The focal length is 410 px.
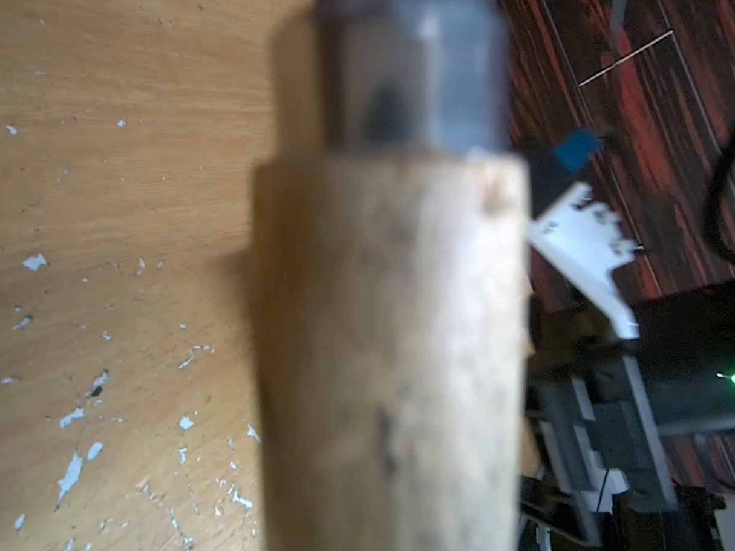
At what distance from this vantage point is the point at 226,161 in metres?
0.260

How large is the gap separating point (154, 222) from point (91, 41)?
9.8cm

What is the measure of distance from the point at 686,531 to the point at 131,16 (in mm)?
499

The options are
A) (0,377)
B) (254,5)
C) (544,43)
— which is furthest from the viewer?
(544,43)

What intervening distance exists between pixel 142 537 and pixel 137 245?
0.123 metres

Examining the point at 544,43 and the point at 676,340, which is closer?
the point at 676,340

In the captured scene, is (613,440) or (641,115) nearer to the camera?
(613,440)

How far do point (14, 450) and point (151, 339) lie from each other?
61mm

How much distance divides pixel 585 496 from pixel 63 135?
28.5 cm

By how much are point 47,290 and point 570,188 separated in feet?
0.741

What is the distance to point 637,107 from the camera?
1.688 feet

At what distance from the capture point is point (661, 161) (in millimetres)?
514

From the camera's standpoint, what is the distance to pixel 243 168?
0.880ft

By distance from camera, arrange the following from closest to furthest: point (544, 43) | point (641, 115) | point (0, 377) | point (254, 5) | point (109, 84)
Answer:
point (0, 377)
point (109, 84)
point (254, 5)
point (641, 115)
point (544, 43)

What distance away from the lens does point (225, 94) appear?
0.901ft

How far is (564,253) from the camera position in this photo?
174mm

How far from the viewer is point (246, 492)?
0.696 feet

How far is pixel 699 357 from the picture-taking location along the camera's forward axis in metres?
0.162

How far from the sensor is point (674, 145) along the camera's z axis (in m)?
0.503

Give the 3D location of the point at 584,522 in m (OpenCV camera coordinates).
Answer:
(0.097, 0.103, 0.182)

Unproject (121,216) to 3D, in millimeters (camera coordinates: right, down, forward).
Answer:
(-122, -28, 205)

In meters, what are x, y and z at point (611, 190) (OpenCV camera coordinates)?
(0.339, -0.110, 0.554)

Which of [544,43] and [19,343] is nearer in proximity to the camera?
[19,343]
